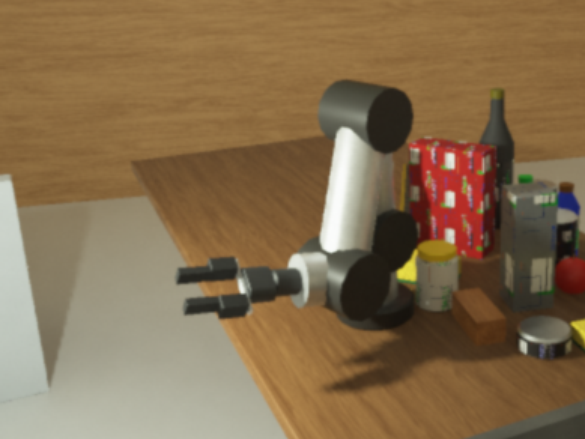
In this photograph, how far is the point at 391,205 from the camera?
1.288 m

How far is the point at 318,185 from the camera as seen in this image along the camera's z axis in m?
2.074

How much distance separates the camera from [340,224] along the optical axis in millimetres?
1190

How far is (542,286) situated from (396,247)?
268mm

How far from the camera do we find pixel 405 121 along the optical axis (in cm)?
123.5

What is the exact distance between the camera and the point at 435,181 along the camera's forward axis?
156.9 cm

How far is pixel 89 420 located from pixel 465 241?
1297 mm

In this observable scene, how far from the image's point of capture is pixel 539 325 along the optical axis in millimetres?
1220

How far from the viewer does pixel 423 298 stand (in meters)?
1.361

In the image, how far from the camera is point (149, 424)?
230.2cm

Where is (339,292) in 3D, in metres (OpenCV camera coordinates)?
(0.067, 0.103, 1.142)

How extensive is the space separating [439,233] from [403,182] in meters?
0.427

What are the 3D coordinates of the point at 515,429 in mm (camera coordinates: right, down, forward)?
(240, 227, 851)

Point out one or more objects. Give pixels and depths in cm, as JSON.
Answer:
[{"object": "can", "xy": [545, 337], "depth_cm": 118.4}]
